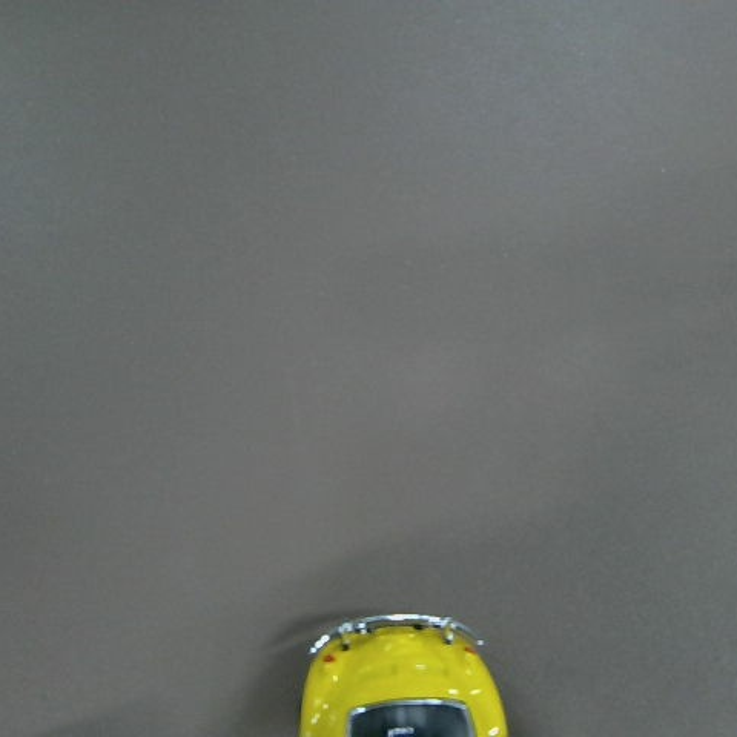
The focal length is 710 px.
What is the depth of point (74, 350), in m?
0.206
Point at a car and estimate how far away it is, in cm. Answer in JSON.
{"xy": [390, 674], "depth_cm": 16.0}
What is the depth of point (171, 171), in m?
0.233
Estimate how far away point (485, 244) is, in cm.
23.3
